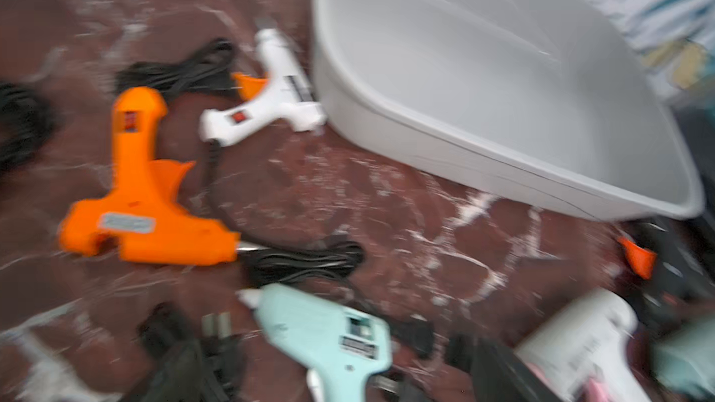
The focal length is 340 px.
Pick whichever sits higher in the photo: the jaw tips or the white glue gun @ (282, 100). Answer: the white glue gun @ (282, 100)
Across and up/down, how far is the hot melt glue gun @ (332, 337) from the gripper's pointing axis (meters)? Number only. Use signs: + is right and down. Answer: (-0.002, 0.114)
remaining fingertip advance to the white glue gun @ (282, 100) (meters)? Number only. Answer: 0.229
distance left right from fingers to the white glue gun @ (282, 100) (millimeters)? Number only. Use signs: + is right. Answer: -48
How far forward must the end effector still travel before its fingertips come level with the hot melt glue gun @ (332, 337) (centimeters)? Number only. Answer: 9.2
